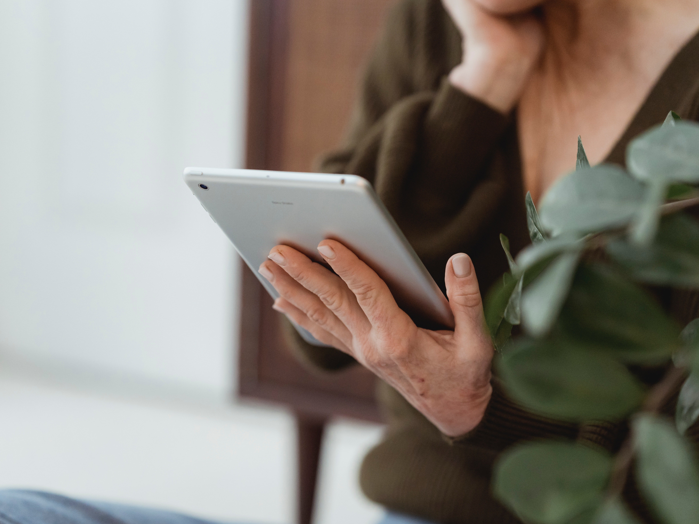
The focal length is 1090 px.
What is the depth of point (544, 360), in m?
0.393
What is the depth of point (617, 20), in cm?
103.4
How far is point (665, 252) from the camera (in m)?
0.404
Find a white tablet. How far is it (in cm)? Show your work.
Position in the image: (312, 223)
Edges: (186, 169), (445, 297)
Size in the image = sqrt((445 - 186)**2 + (297 - 169)**2) = 289 px
Actual size ~ 18.8 cm
Depth = focal length * actual size / size in the image = 1090 * 18.8 / 289 = 70.9 cm
